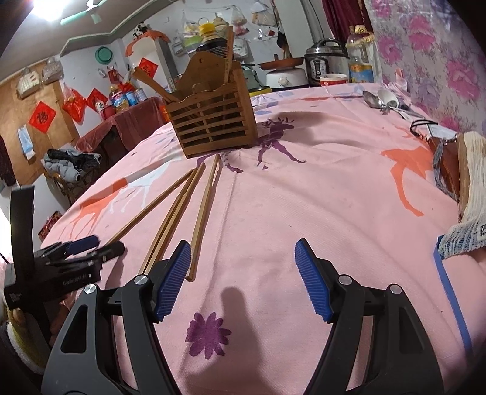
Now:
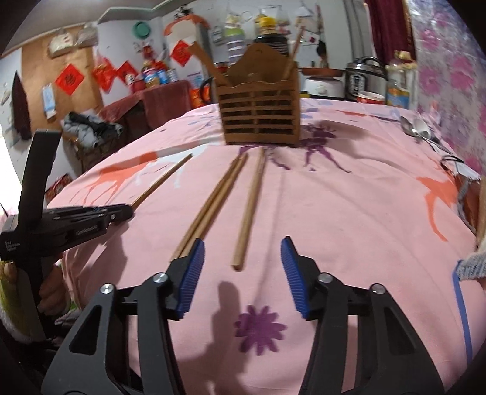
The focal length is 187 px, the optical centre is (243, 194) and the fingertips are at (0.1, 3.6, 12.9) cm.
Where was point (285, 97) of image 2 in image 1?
[230, 100]
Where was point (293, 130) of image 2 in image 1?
[245, 131]
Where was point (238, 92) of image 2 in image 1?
[186, 105]
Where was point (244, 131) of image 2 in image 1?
[200, 142]
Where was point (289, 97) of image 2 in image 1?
[234, 99]
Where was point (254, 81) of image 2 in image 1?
[197, 92]
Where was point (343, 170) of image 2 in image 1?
[296, 162]
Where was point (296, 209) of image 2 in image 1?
[245, 212]
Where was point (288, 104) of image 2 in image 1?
[235, 106]
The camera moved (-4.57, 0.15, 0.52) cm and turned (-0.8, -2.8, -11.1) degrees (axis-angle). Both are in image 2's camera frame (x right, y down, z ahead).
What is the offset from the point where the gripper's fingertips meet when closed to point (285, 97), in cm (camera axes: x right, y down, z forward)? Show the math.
Same point in image 1: (230, 100)
Lens distortion: too large to triangulate
Depth by eye ~ 26.7 cm
Right of the camera ~ 6.7 cm
Down from the camera ~ -15.6 cm
Offset = (right, down, depth) - fingertips = (6.7, -15.6, 26.7) - (0.1, 3.6, 12.9) = (6.6, -19.2, 13.8) cm
Between the fingers? no
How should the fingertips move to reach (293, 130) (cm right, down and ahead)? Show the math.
Same point in image 1: (245, 131)
Lens distortion: too large to triangulate
Depth by eye ~ 29.6 cm
Right of the camera ~ 8.5 cm
Down from the camera ~ -10.8 cm
Offset = (right, down, depth) - fingertips = (8.5, -10.8, 29.6) - (0.1, 3.6, 12.9) = (8.4, -14.4, 16.7) cm
Between the fingers? no
